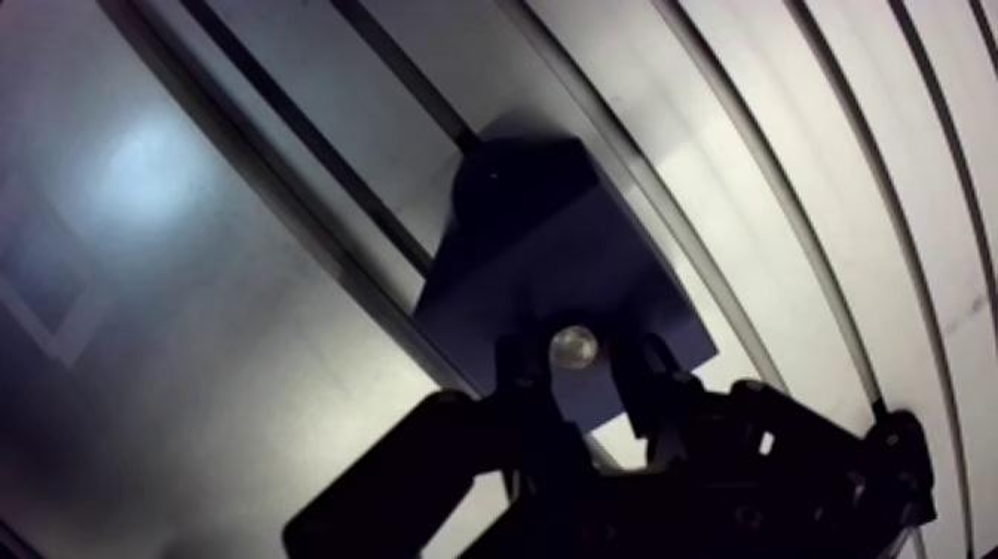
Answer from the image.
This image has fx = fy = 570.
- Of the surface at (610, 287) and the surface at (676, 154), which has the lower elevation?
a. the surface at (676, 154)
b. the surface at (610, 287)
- a
